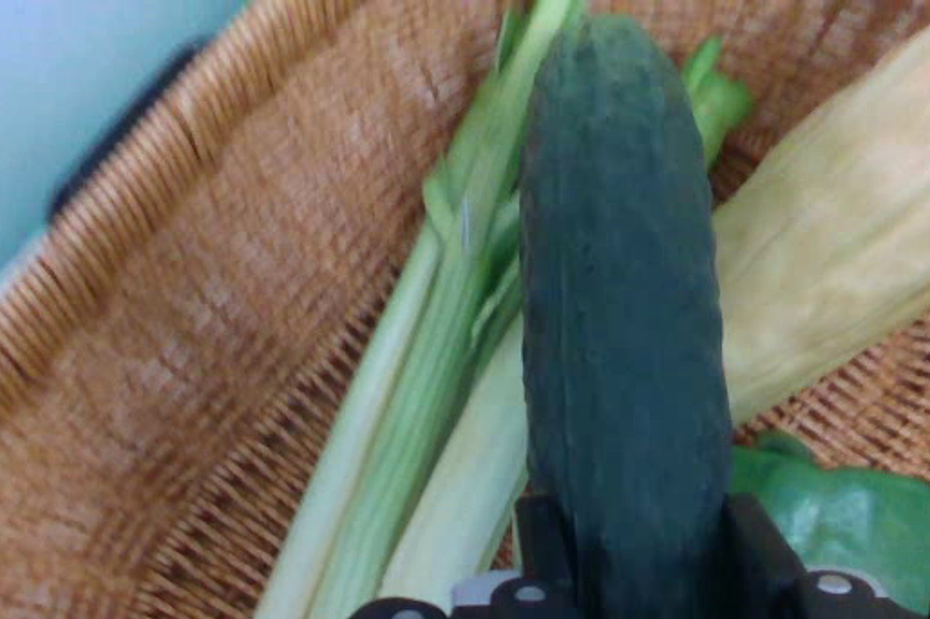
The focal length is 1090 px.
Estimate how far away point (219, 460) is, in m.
0.310
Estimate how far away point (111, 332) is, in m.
0.276
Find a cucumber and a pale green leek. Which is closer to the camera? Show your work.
Cucumber: at (625, 346), depth ≈ 16.8 cm
Pale green leek: at (409, 437), depth ≈ 28.4 cm
Comparison: 16.8 < 28.4
Answer: cucumber
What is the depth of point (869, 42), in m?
0.314
